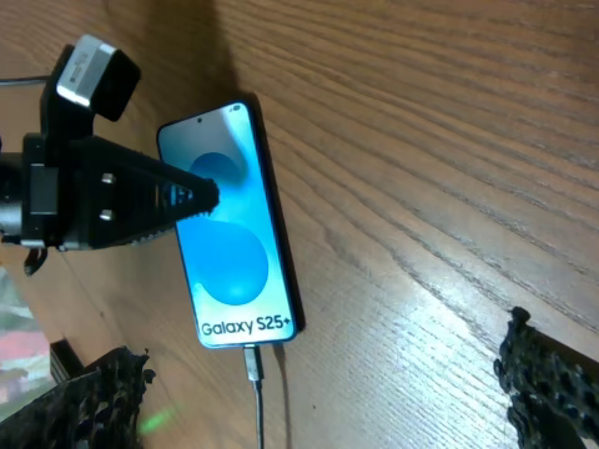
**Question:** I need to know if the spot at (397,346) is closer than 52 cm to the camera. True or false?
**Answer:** True

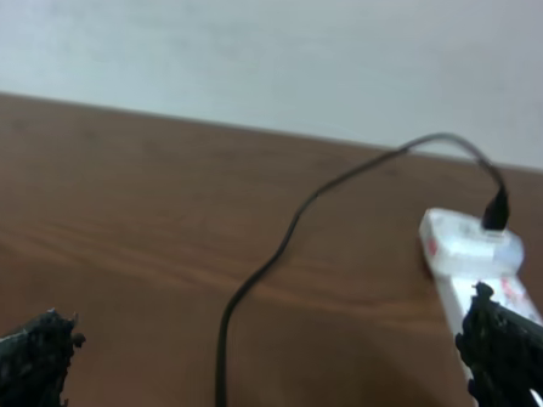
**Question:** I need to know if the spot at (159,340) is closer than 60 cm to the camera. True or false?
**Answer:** True

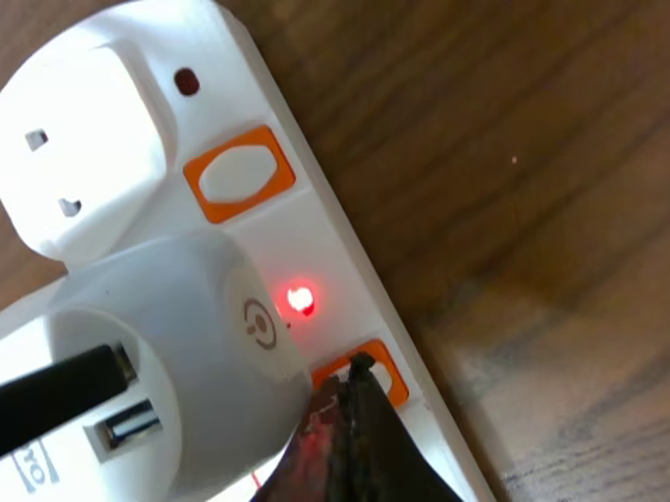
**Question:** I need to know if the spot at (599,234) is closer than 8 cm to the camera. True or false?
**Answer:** False

